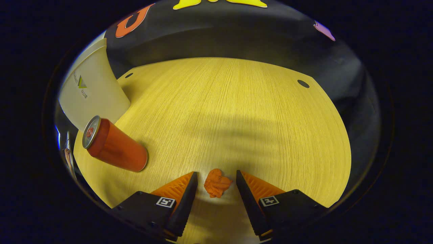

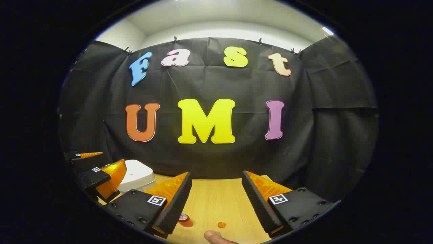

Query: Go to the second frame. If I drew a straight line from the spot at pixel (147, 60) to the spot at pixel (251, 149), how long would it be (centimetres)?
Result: 115.8
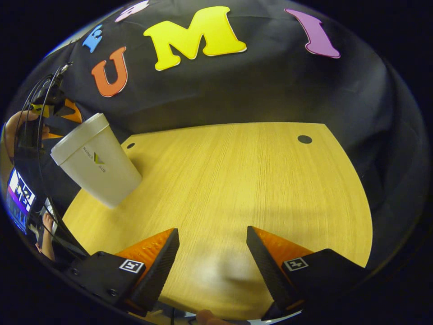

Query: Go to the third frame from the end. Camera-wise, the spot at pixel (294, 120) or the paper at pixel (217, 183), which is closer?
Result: paper at pixel (217, 183)
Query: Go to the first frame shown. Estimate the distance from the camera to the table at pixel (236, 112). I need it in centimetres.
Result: 20.3
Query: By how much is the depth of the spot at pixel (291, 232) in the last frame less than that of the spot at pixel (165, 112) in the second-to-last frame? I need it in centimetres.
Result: 40.6
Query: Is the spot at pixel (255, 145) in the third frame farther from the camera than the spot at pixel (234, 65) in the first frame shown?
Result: yes
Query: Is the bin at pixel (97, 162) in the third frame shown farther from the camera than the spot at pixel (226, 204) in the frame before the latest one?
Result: no
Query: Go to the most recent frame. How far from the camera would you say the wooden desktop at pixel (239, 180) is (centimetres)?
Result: 36.3
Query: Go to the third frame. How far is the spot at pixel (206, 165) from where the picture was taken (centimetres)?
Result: 43.8
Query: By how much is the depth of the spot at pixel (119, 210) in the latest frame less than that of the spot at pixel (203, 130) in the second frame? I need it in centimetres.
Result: 28.2
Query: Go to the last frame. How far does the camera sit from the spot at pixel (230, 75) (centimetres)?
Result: 41.2
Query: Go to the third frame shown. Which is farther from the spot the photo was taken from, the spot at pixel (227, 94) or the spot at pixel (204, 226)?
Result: spot at pixel (227, 94)
